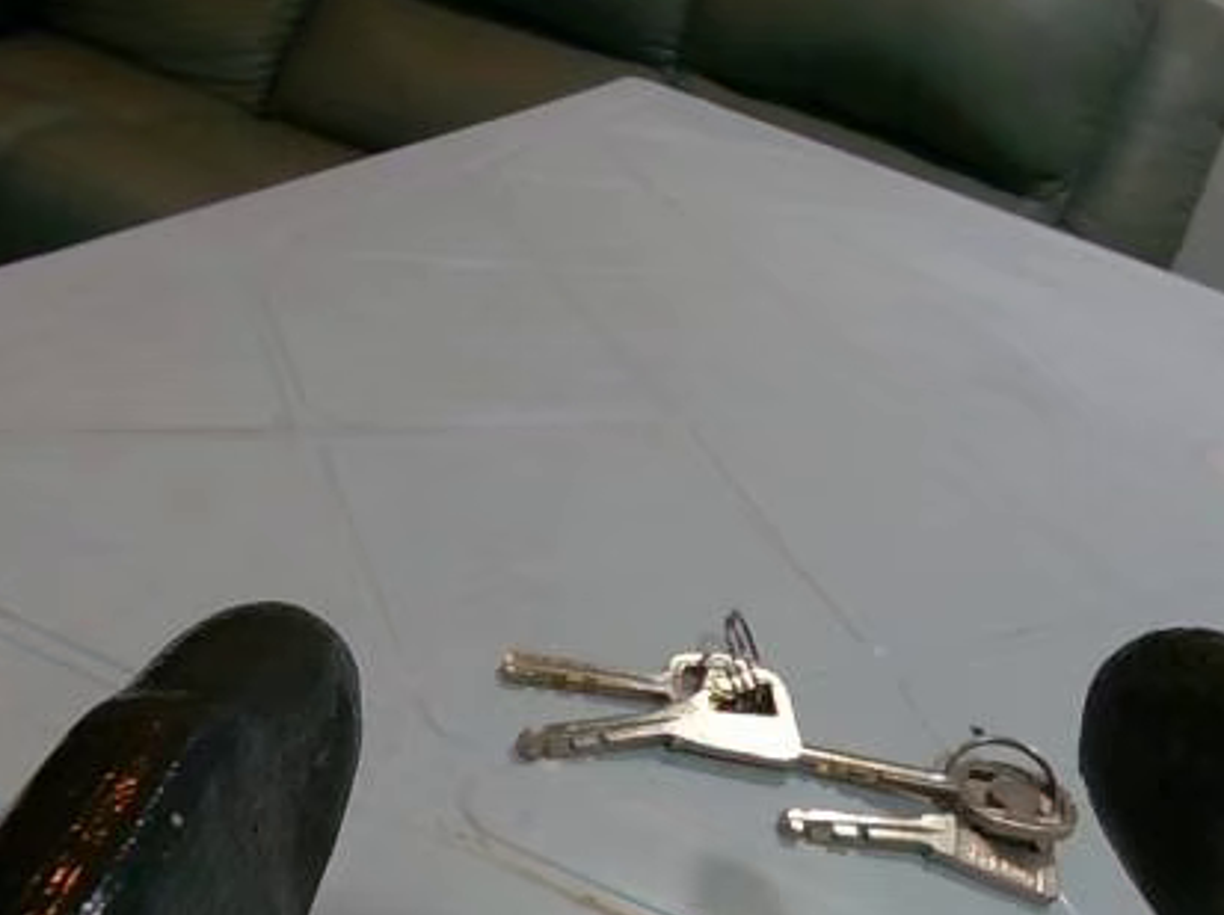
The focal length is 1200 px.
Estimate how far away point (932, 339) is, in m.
0.534
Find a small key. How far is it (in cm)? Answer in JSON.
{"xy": [1023, 869], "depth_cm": 22.9}
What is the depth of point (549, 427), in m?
0.338
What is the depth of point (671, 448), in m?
0.352
